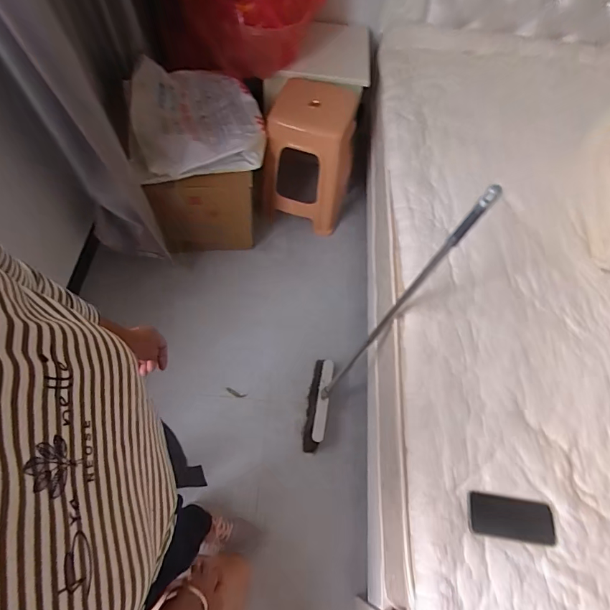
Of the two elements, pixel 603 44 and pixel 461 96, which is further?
pixel 603 44

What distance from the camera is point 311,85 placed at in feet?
5.306

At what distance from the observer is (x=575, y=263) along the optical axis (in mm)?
1135

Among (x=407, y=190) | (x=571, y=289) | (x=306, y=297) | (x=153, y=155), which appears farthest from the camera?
(x=306, y=297)

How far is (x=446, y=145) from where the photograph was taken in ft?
4.607

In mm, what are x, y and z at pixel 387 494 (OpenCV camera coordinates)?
(202, 465, 1004)

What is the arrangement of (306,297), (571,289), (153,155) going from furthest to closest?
(306,297)
(153,155)
(571,289)

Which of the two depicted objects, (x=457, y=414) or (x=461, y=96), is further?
(x=461, y=96)

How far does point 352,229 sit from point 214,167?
26.52 inches

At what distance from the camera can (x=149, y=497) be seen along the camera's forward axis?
330 millimetres

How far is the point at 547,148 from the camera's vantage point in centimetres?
134.0

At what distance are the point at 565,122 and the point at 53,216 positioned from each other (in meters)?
1.825

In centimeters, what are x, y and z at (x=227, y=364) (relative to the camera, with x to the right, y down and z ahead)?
(-27.7, 21.5, 146.8)

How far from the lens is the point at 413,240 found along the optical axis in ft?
3.961

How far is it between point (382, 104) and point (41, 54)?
1.138 meters

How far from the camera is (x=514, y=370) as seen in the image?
992 mm

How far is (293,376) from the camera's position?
1471 millimetres

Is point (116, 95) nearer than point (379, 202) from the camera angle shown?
No

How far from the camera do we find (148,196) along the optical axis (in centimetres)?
141.7

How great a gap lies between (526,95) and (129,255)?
1.499 metres

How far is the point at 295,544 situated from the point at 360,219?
1.265m

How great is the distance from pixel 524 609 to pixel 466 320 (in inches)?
23.08

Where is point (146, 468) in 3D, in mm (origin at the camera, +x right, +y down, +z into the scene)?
(-131, 135, 337)
